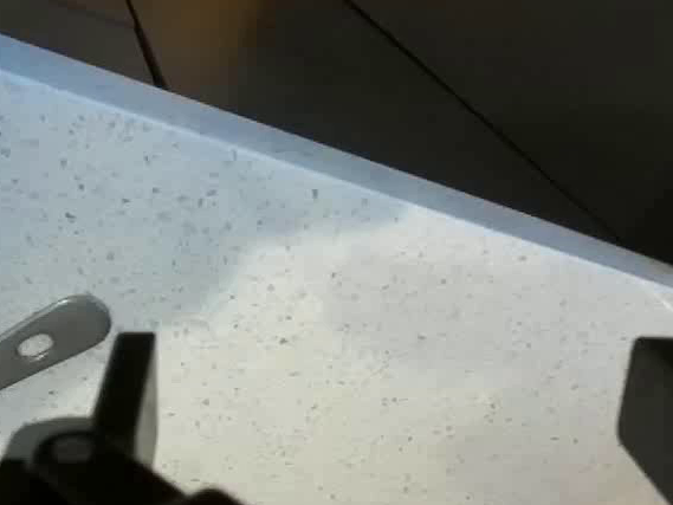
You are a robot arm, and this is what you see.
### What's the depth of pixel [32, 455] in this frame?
Maybe 0.109 meters.

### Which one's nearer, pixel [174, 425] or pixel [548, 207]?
Pixel [174, 425], by the look of it.

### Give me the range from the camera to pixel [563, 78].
0.610 meters, roughly.

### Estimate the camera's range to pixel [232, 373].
Pixel [232, 373] sits about 0.371 meters away.

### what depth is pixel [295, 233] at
Approximately 0.344 meters.

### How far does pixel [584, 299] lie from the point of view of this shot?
Approximately 0.413 meters.

